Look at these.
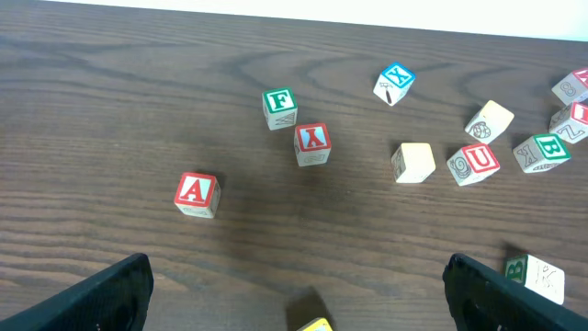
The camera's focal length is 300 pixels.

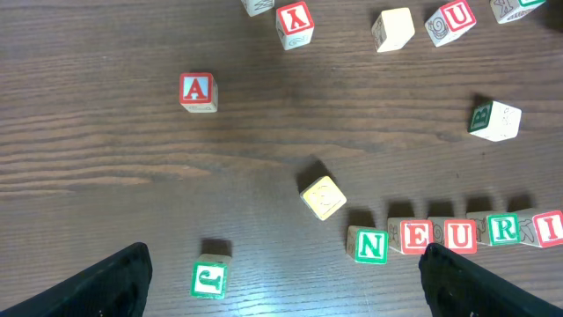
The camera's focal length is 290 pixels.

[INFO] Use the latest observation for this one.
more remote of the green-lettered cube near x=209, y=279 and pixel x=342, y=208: Pixel x=342, y=208
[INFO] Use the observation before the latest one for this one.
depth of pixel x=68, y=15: 39 centimeters
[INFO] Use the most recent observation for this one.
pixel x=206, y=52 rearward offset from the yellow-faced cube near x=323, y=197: 4 centimeters
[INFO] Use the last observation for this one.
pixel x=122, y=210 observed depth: 28 centimeters
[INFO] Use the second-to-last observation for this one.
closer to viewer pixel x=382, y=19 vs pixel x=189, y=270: Pixel x=189, y=270
